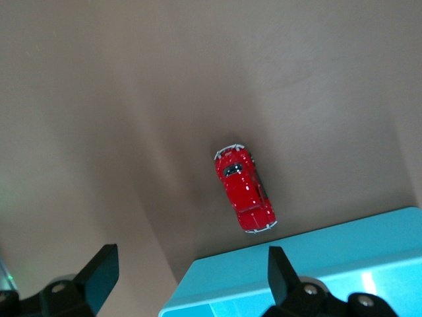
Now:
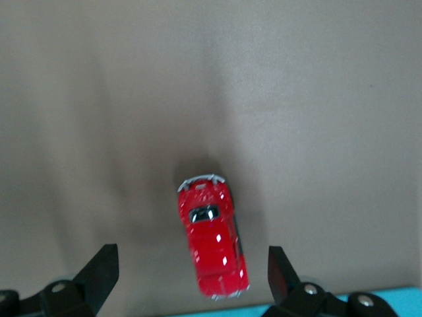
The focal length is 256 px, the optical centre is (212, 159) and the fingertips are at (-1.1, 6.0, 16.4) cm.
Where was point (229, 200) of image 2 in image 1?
[248, 159]
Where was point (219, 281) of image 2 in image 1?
[252, 216]
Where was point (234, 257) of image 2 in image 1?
[258, 197]
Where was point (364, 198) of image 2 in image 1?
[355, 143]
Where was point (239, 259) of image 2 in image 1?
[264, 200]
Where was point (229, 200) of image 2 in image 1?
[249, 159]
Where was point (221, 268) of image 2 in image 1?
[251, 206]
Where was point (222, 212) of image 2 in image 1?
[245, 168]
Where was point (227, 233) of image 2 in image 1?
[250, 182]
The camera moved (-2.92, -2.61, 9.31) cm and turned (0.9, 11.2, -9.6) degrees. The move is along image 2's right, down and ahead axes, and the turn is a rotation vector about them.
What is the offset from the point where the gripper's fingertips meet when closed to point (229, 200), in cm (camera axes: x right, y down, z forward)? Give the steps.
Match in image 1: (248, 159)
Lens distortion: small
With the camera's turn undone = (248, 159) rotated by (-0.9, -11.2, 9.6) degrees = (197, 165)
Disparity in y = 165 - 200 = -35 px
Pixels from centre = 165 - 159 = 6 px
Depth = (focal length × move down - pixels from centre × move ahead) / disparity = (256 × (-2.61) - 6 × 9.31) / (-35) = (-668.16 - 55.86) / (-35) = -724.02 / (-35) = 20.7 cm
Right of the camera = (x - centre x) × depth / focal length = (229 - 212) × 20.7 / 256 = 1.4 cm
Down from the camera = (y - centre y) × depth / focal length = (200 - 159) × 20.7 / 256 = 3.3 cm
From the fingertips = (right, down, depth) - fingertips = (1.4, 3.3, 20.7) - (-1.1, 6.0, 16.4) = (2.5, -2.7, 4.3) cm
Is that point where the fingertips would close? no
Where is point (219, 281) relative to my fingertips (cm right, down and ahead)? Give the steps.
Match in image 1: (252, 216)
Lens distortion: small
With the camera's turn undone = (252, 216) rotated by (-0.9, -11.2, 9.6) degrees = (192, 221)
Disparity in y = 221 - 281 = -60 px
Pixels from centre = 221 - 159 = 62 px
Depth = (focal length × move down - pixels from centre × move ahead) / disparity = (256 × (-2.61) - 62 × 9.31) / (-60) = (-668.16 - 577.22) / (-60) = -1245.38 / (-60) = 20.8 cm
Right of the camera = (x - centre x) × depth / focal length = (219 - 212) × 20.8 / 256 = 0.6 cm
Down from the camera = (y - centre y) × depth / focal length = (281 - 159) × 20.8 / 256 = 9.9 cm
From the fingertips = (right, down, depth) - fingertips = (0.6, 9.9, 20.8) - (-1.1, 6.0, 16.4) = (1.7, 3.9, 4.4) cm
Is that point where the fingertips would close? no
